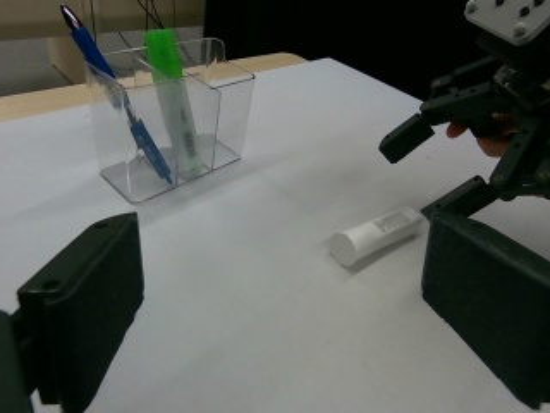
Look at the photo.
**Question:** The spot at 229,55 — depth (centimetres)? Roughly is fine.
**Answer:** 153

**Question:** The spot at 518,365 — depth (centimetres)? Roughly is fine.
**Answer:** 7

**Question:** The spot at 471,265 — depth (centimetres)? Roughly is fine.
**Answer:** 8

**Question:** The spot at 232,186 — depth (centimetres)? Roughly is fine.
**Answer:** 34

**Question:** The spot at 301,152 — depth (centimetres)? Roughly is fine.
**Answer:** 41

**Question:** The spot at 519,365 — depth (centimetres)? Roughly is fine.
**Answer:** 7

